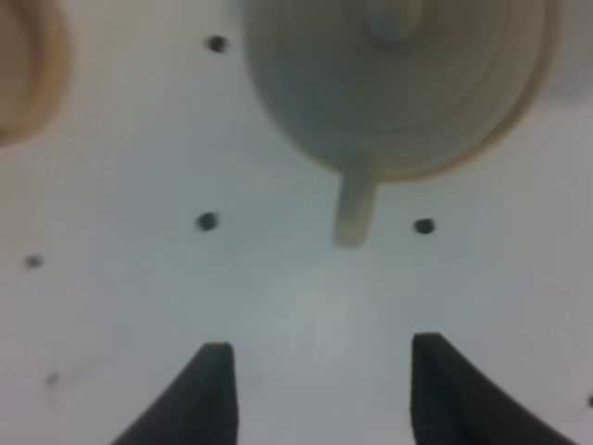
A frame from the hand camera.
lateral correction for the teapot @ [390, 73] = Right.
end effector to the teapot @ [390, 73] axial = 0.119 m.
